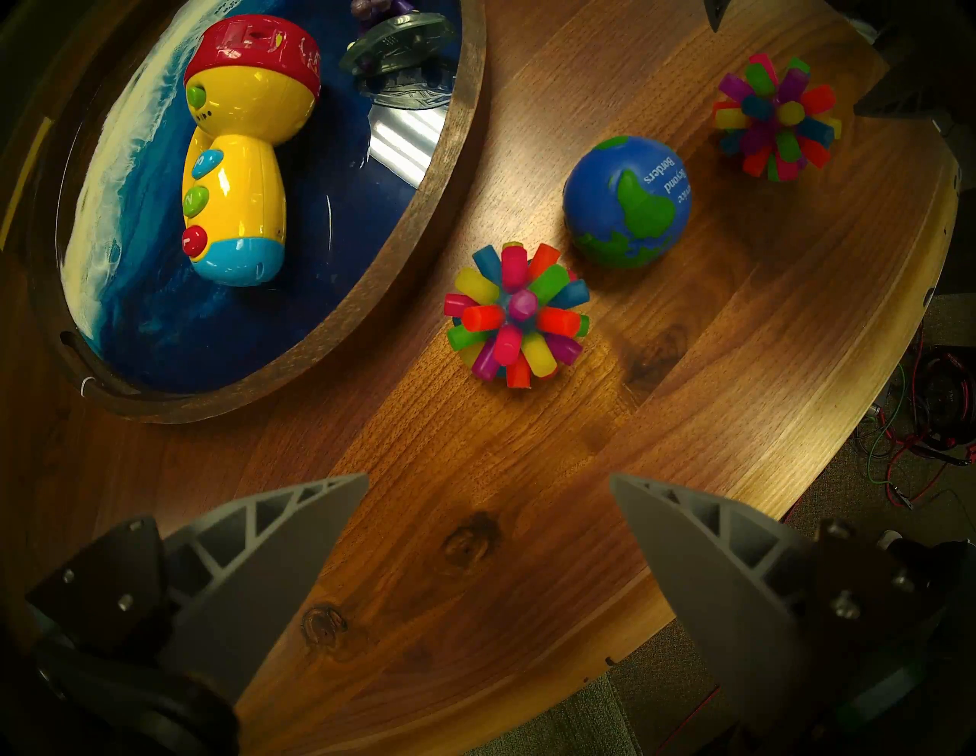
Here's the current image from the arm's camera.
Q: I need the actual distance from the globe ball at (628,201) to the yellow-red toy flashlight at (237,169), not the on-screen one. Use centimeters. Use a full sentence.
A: Measured in 3D, the distance from the globe ball at (628,201) to the yellow-red toy flashlight at (237,169) is 19 cm.
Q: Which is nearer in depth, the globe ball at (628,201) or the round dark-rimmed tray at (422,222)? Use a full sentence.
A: Depth-wise, of the globe ball at (628,201) and the round dark-rimmed tray at (422,222), the nearer is the globe ball.
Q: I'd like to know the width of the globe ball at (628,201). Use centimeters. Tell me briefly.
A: The globe ball at (628,201) is approximately 6 cm in width.
